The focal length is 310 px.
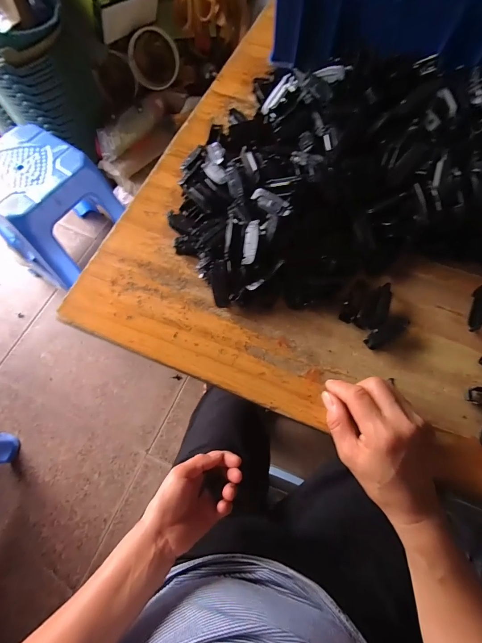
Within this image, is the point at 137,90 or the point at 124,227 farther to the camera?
the point at 137,90

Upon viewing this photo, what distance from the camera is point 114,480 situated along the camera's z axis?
3.104ft

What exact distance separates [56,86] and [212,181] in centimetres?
98.9

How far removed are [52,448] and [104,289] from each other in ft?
2.89

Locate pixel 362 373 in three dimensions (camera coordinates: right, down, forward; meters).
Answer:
(0.126, 0.054, 0.322)

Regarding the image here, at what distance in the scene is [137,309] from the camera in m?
0.34

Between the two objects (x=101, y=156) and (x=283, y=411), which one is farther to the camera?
(x=101, y=156)

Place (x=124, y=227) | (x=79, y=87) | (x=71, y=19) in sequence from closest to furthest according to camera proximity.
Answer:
(x=124, y=227) → (x=71, y=19) → (x=79, y=87)

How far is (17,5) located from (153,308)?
1.06 m

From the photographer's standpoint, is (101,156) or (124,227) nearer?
(124,227)

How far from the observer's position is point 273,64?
48.3 cm

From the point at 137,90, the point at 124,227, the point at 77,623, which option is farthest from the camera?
the point at 137,90

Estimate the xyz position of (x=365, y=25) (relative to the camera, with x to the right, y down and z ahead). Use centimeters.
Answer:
(16.4, -38.9, 41.0)

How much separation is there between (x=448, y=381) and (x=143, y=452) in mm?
912

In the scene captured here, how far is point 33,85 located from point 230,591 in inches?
51.03

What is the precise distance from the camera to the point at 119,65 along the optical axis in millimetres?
1085

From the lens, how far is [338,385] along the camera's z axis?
0.29m

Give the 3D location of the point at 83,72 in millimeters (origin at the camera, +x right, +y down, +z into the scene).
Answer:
(-519, -818, 1023)

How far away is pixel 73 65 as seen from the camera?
3.253 ft

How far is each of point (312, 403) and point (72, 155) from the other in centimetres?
91.9

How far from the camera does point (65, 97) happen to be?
1.01 m

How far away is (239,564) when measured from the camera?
1.151ft

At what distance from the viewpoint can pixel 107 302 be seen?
0.35 meters
